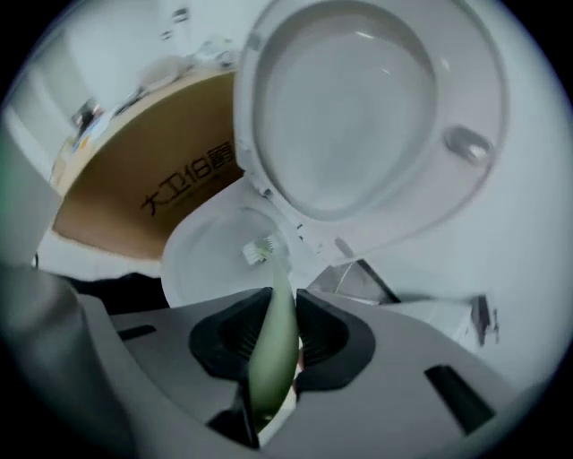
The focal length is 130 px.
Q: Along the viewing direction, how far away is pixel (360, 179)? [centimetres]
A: ~14.8 centimetres.
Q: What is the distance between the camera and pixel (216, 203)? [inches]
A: ~14.2 inches.
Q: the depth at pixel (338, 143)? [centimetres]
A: ~14.2 centimetres.
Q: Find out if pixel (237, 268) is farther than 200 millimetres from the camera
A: Yes.
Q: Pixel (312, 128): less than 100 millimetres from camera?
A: No.
